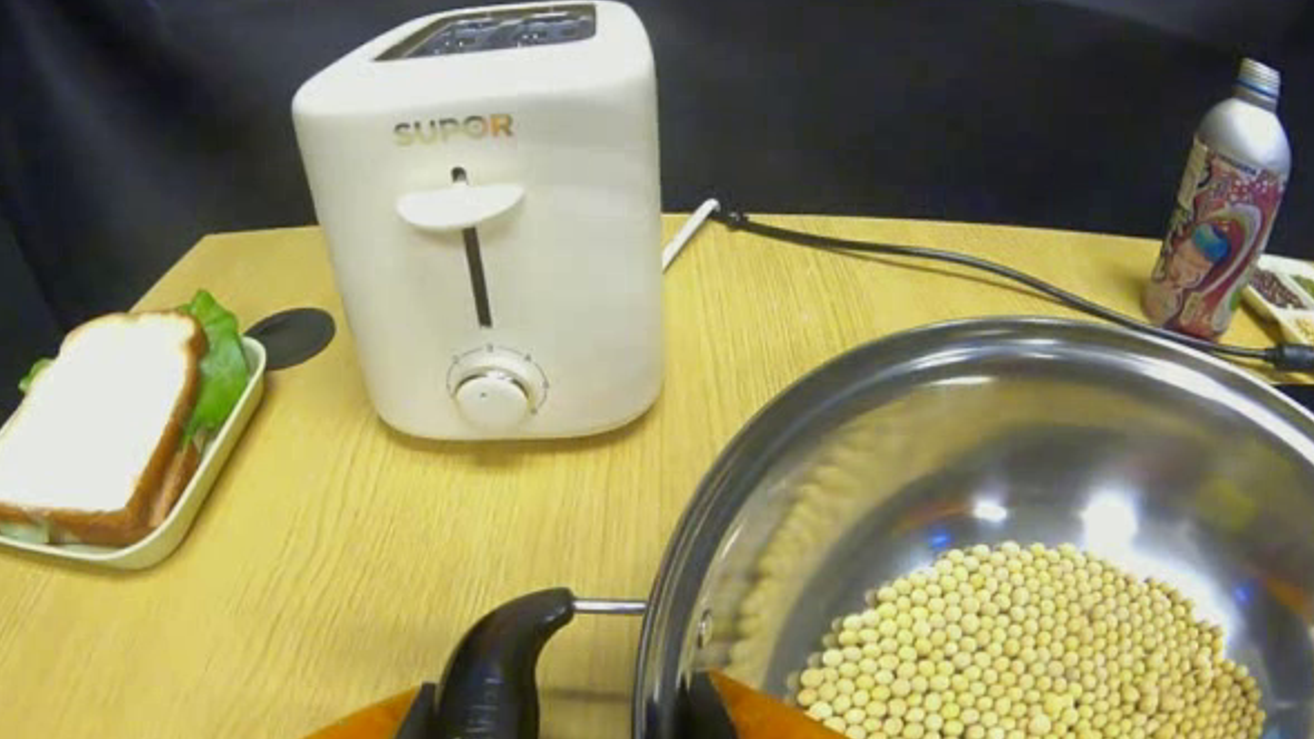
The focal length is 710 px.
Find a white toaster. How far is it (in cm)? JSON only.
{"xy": [474, 128], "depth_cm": 19.0}
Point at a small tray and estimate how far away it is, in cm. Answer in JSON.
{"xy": [157, 541], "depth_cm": 22.6}
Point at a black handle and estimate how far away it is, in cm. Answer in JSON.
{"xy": [485, 713], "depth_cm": 12.4}
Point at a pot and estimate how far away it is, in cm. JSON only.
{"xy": [980, 429], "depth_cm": 19.7}
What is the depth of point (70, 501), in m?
0.217
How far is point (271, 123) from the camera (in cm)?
48.6
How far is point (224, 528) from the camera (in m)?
0.251
